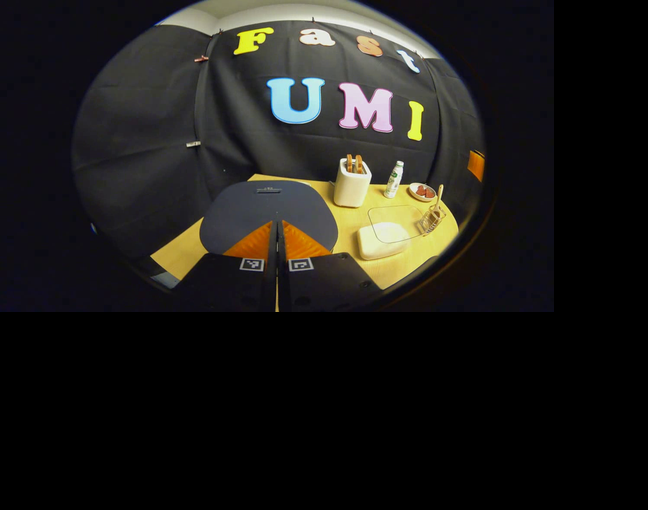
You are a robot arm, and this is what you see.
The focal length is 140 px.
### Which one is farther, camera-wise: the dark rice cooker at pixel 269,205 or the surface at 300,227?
The dark rice cooker at pixel 269,205 is more distant.

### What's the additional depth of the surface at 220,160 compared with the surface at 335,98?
The surface at 220,160 is 247 mm farther back.

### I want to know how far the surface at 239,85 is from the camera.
Roughly 741 mm from the viewpoint.

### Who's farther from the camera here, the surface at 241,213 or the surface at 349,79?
The surface at 349,79 is deeper.

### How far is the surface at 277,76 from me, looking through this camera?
Close to 687 mm.

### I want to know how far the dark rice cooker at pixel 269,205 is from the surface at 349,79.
It's about 844 mm.

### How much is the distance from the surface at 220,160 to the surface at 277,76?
Close to 733 mm.

